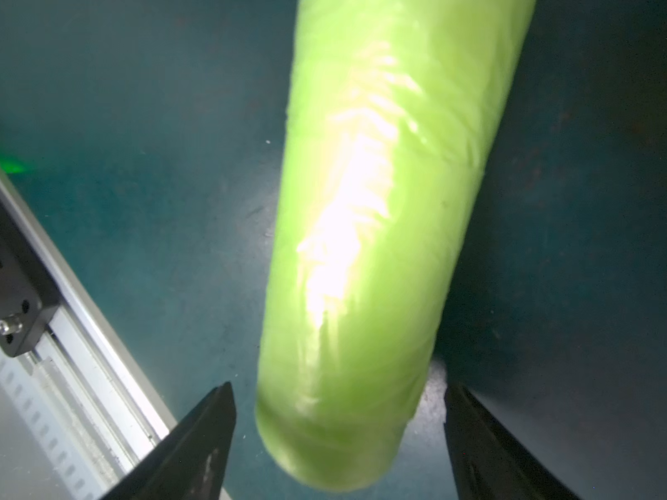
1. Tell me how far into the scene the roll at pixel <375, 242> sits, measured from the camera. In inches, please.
2.5 in from the camera.
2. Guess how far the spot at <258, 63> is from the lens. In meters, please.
0.111 m from the camera.
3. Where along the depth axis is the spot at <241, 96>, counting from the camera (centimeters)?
Looks like 11.6 cm.
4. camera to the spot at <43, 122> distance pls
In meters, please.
Roughly 0.159 m.
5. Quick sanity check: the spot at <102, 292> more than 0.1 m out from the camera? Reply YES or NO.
YES
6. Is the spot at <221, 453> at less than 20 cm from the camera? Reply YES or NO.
YES
